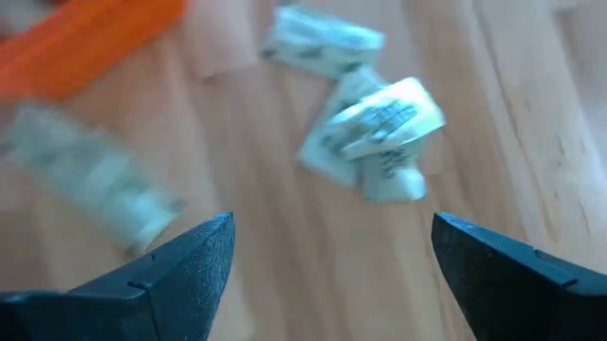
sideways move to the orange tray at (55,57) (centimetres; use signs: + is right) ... -11.5
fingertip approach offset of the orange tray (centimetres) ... 3.9
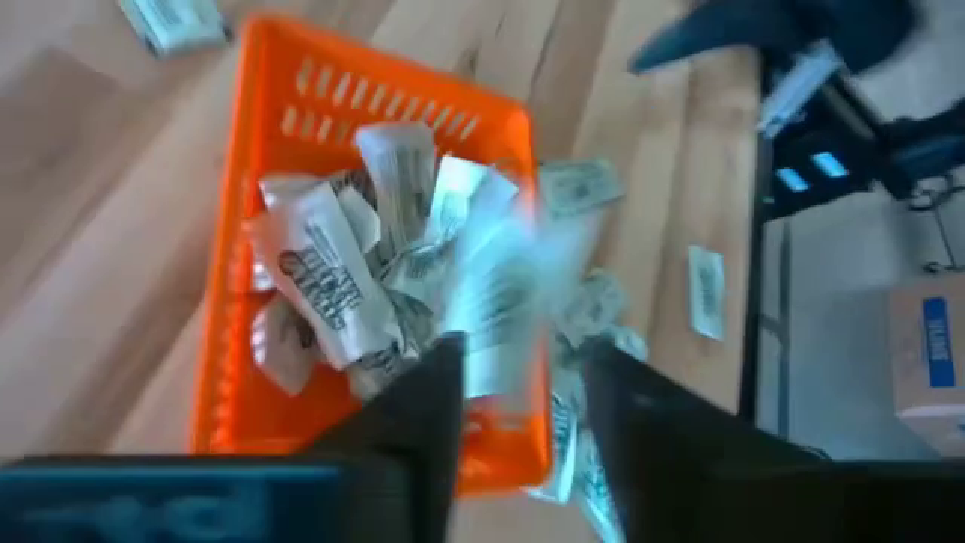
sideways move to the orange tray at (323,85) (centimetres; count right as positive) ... -7.2
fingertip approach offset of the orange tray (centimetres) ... 10.0
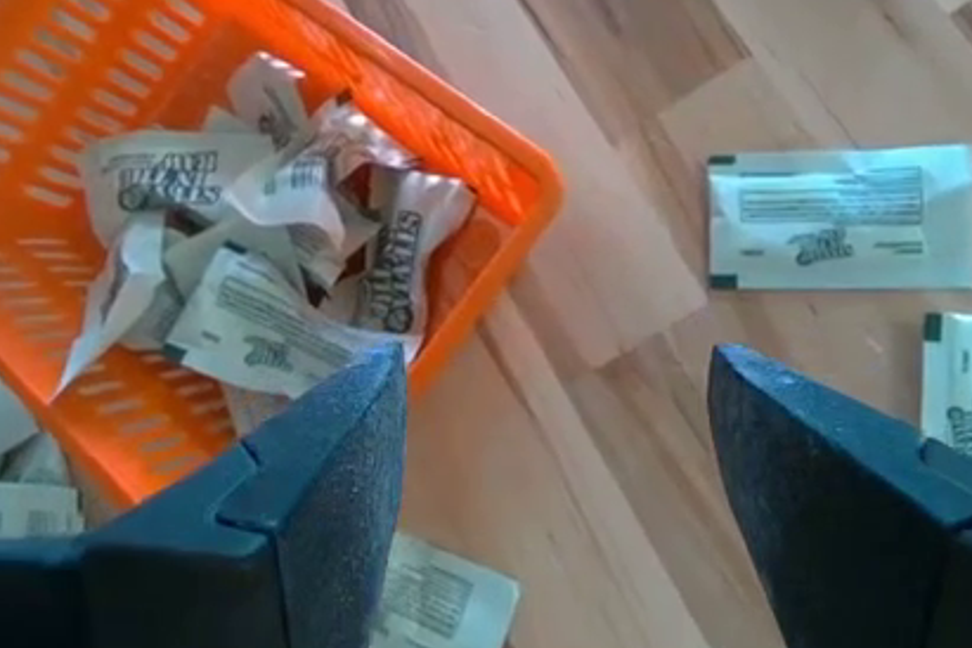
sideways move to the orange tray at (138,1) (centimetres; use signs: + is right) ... -11.3
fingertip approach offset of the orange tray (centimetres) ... 13.4
